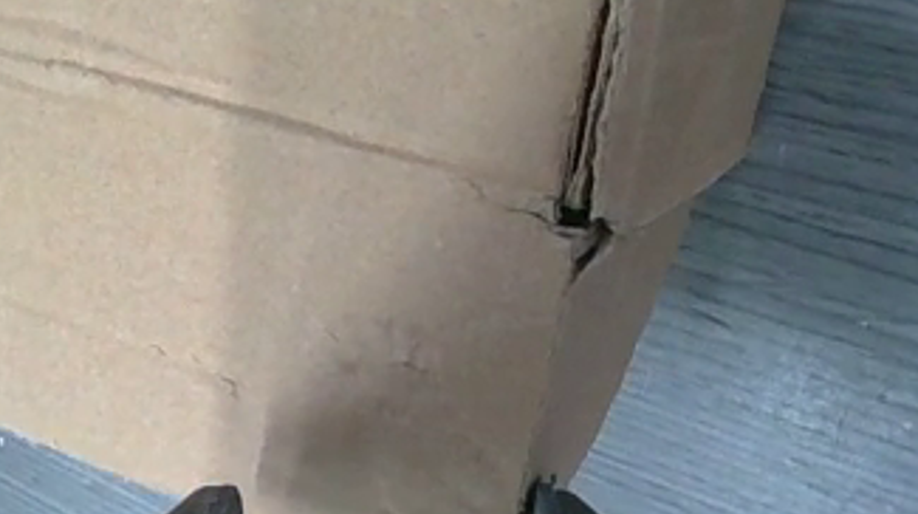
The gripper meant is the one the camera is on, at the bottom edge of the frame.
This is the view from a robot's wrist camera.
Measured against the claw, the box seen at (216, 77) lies left.
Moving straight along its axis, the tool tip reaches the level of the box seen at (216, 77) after 39 mm.
